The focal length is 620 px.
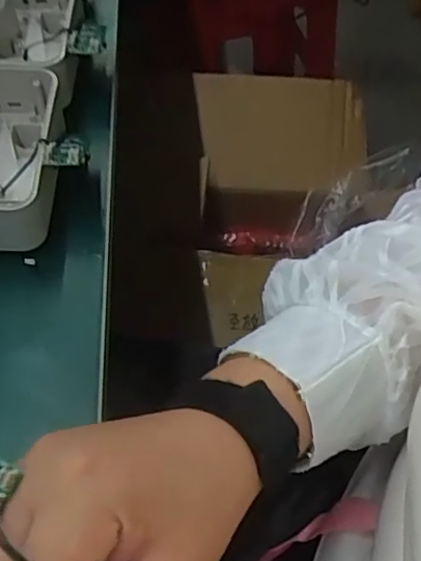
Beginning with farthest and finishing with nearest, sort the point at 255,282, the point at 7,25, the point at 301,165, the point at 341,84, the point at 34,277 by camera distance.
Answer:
the point at 301,165
the point at 341,84
the point at 255,282
the point at 7,25
the point at 34,277

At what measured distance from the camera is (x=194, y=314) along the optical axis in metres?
0.78

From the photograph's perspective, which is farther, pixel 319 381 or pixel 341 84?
pixel 341 84

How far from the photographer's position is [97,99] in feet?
1.61

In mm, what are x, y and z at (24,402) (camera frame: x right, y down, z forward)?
(-100, 66, 331)

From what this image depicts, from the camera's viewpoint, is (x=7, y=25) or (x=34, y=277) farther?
(x=7, y=25)

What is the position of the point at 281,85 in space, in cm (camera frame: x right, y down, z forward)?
(10.6, -28.9, 95.7)

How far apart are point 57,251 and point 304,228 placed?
0.54 m

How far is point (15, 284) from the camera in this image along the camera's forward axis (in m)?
0.37

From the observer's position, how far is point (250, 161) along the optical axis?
1.04m

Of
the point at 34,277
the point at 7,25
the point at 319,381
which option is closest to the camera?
the point at 319,381

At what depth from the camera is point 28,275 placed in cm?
37.9

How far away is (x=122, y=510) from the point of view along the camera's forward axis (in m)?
0.20

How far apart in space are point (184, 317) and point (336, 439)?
0.50m

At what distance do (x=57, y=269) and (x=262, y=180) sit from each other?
2.402 feet

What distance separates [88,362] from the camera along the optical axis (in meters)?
0.35

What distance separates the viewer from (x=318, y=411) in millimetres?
272

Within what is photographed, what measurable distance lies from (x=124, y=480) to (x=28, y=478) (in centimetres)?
3.5

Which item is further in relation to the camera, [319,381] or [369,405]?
[369,405]

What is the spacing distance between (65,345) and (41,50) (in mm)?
243

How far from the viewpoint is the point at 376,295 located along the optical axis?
311 mm

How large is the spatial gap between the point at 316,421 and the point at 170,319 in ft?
1.69

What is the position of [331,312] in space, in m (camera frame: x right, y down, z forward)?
(0.060, 0.016, 0.306)
